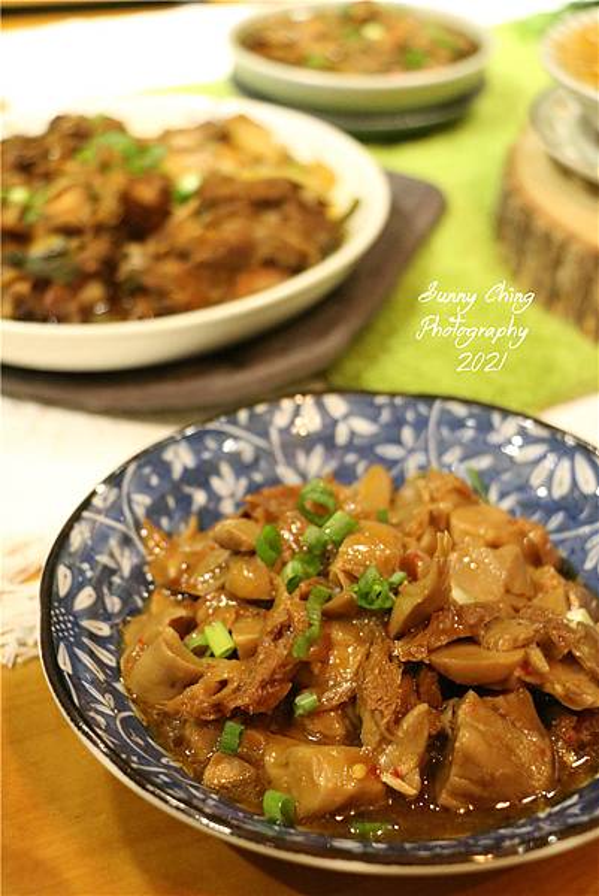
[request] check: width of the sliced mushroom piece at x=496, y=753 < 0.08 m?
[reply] yep
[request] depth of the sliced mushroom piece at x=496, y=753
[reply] approximately 0.425 m
